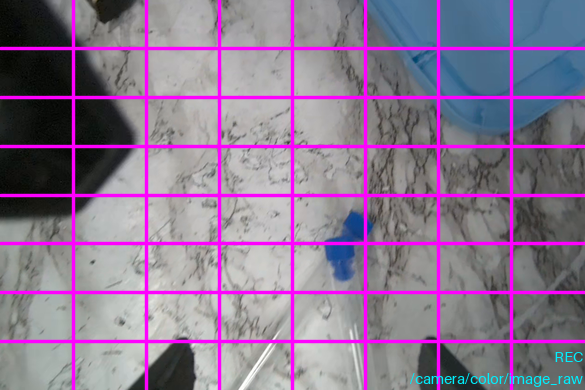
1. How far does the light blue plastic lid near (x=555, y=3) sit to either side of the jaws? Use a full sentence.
The TCP must translate sideways to align with the light blue plastic lid near (x=555, y=3), by 172 millimeters to the right.
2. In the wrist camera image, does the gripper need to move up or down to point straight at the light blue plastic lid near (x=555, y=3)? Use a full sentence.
From the wrist cam's viewpoint, getting the tool on the light blue plastic lid near (x=555, y=3) means going up.
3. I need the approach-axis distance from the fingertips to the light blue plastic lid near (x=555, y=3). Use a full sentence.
The along-axis distance from the fingertips to the light blue plastic lid near (x=555, y=3) works out to 178 millimeters.
